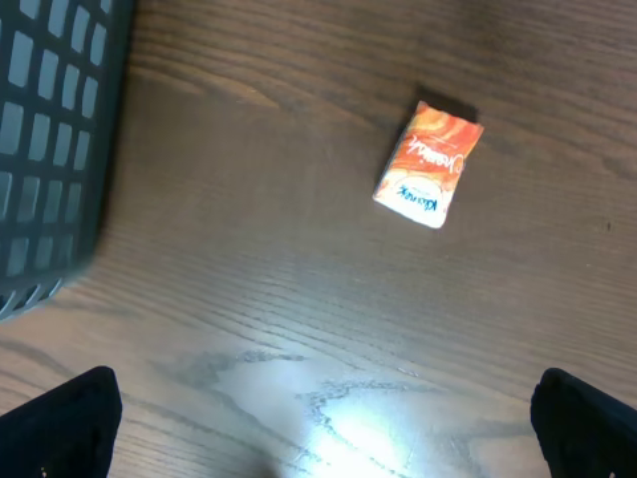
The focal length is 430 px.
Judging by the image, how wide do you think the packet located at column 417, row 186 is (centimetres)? Approximately 4.6 centimetres.
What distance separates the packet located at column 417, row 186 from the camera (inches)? Approximately 11.4 inches.
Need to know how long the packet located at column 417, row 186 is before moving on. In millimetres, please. Approximately 73 millimetres.
